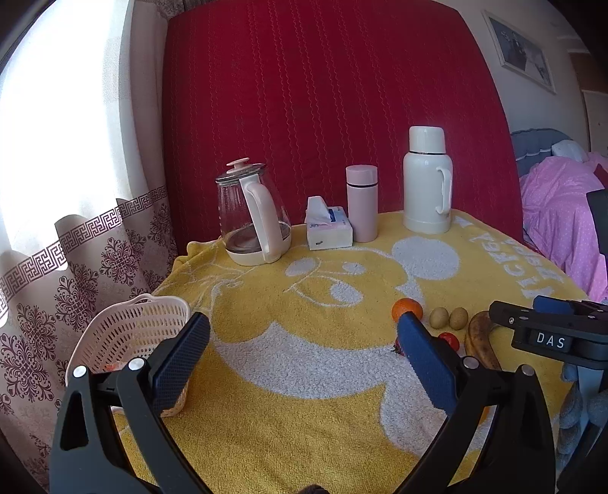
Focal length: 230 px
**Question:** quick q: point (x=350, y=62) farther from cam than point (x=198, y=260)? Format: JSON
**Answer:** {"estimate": true}

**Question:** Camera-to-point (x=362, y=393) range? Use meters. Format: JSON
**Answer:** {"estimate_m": 0.195}

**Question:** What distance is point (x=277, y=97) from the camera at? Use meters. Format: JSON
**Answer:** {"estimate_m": 0.786}

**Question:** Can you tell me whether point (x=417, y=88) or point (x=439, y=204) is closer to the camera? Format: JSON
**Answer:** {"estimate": "point (x=439, y=204)"}

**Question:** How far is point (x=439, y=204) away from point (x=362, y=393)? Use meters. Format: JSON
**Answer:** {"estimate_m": 0.420}

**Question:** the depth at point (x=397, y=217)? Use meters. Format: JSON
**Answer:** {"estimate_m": 0.570}

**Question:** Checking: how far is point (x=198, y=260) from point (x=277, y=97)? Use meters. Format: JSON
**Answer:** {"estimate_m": 0.716}

